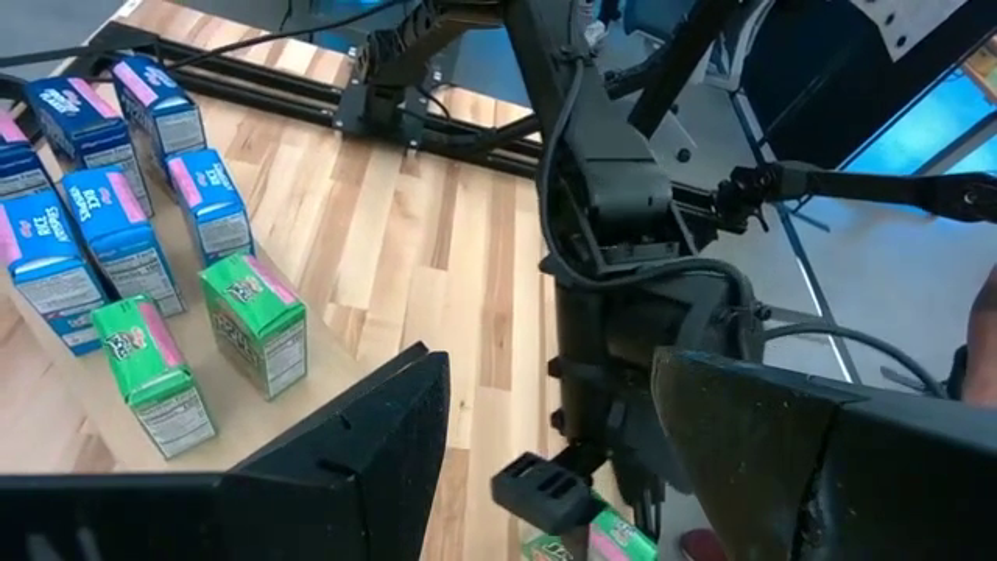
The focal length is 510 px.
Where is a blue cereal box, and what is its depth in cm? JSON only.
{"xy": [42, 257], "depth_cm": 34.2}
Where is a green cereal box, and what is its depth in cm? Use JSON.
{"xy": [153, 376], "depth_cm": 32.5}
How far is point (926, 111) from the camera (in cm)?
332.3
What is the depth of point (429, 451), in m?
0.09
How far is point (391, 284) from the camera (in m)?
0.64
